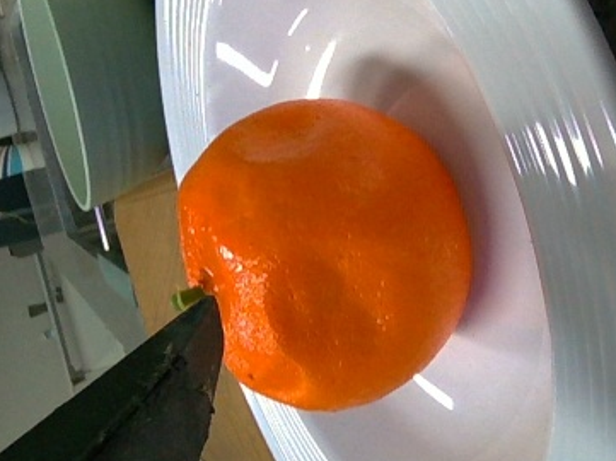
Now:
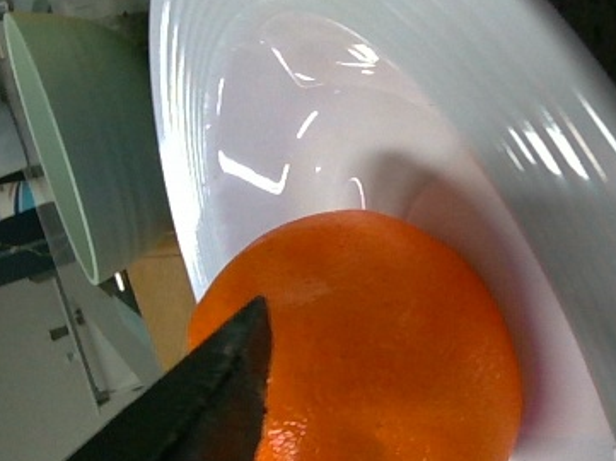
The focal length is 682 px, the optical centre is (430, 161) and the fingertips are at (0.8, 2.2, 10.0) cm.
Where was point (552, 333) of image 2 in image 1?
[507, 223]
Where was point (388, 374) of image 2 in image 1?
[352, 212]
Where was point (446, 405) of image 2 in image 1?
[401, 246]
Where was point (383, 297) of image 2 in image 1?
[352, 153]
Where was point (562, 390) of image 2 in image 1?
[509, 271]
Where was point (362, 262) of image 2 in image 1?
[338, 129]
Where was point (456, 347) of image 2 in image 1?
[415, 203]
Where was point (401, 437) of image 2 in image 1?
[360, 271]
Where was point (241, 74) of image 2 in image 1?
out of view
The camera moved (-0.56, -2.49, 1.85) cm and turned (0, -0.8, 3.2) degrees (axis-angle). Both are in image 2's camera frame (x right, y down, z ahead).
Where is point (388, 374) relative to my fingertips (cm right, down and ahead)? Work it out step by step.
Match in image 1: (352, 212)
Lens distortion: small
With the camera's turn undone = (352, 212) rotated by (0, 0.8, -3.2) degrees = (365, 216)
Shift in y = 216 − 374 = -158 px
Pixels from centre = 216 − 161 = 55 px
Depth = (focal length × move down − pixels from centre × move ahead) ÷ shift = (682 × (-2.49) − 55 × 1.85) ÷ (-158) = (-1698.18 − 101.75) ÷ (-158) = -1799.93 ÷ (-158) = 11.4 cm
Right of the camera = (x − centre x) × depth ÷ focal length = (388 − 430) × 11.4 ÷ 682 = -0.7 cm
Down from the camera = (y − centre y) × depth ÷ focal length = (374 − 161) × 11.4 ÷ 682 = 3.6 cm
Offset = (right, down, depth) − fingertips = (-0.7, 3.6, 11.4) − (0.8, 2.2, 10.0) = (-1.5, 1.4, 1.4) cm
Between the fingers? no
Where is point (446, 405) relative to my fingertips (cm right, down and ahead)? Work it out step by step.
Match in image 1: (401, 246)
Lens distortion: small
With the camera's turn undone = (401, 246) rotated by (0, 0.8, -3.2) degrees = (415, 247)
Shift in y = 247 − 405 = -158 px
Pixels from centre = 247 − 161 = 86 px
Depth = (focal length × move down − pixels from centre × move ahead) ÷ shift = (682 × (-2.49) − 86 × 1.85) ÷ (-158) = (-1698.18 − 159.1) ÷ (-158) = -1857.28 ÷ (-158) = 11.8 cm
Right of the camera = (x − centre x) × depth ÷ focal length = (446 − 430) × 11.8 ÷ 682 = 0.3 cm
Down from the camera = (y − centre y) × depth ÷ focal length = (405 − 161) × 11.8 ÷ 682 = 4.2 cm
Offset = (right, down, depth) − fingertips = (0.3, 4.2, 11.8) − (0.8, 2.2, 10.0) = (-0.5, 2.0, 1.8) cm
Between the fingers? no
